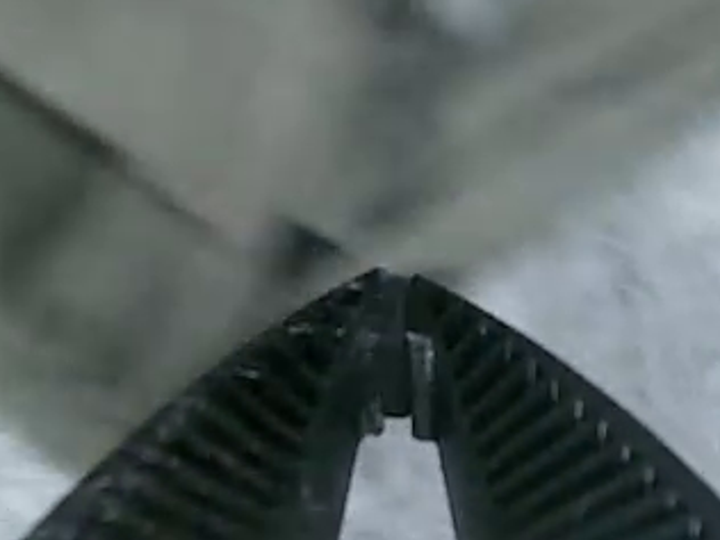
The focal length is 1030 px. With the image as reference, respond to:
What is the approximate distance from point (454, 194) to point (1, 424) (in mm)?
86

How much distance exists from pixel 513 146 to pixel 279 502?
73 mm

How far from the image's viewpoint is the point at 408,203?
0.505 feet

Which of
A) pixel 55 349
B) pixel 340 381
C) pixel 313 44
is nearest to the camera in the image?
pixel 340 381

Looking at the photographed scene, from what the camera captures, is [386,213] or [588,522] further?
[386,213]

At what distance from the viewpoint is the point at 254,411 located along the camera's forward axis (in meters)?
0.109

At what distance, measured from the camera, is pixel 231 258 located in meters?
0.159

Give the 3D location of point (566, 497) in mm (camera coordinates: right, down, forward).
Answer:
(19, 21, 98)

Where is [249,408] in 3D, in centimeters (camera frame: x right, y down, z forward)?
(-1.1, 1.4, 10.9)

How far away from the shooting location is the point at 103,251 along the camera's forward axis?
0.162m

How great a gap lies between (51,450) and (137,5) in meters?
0.078

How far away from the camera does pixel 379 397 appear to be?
0.126 meters

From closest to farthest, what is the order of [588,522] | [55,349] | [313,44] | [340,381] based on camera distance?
[588,522] → [340,381] → [313,44] → [55,349]

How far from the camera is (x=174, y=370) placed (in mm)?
169

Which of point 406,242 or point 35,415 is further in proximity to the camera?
point 35,415

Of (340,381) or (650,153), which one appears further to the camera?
(650,153)

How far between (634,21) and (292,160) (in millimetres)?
54

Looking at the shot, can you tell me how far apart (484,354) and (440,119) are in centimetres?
4.3

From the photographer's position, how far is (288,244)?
0.157 metres

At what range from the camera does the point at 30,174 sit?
0.158m

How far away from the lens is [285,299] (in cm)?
16.2

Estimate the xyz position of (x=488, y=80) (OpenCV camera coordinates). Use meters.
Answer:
(0.019, -0.027, 0.148)

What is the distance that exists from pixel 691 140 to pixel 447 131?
37mm
